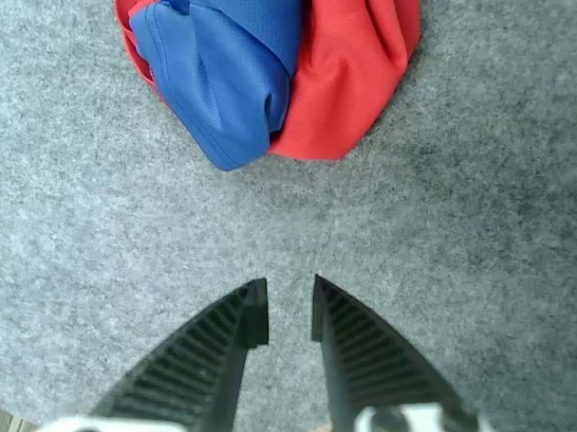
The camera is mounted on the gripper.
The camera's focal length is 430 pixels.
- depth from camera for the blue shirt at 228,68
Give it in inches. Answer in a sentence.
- The camera is 7.0 in from the blue shirt at 228,68.
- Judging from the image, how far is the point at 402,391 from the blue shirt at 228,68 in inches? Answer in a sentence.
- I get 5.6 in.
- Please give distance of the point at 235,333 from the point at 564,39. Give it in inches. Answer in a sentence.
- It's about 8.8 in.
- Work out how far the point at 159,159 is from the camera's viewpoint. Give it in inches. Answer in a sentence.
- The camera is 9.9 in from the point at 159,159.
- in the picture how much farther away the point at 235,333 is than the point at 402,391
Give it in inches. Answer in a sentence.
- The point at 235,333 sits 1.0 in further back.
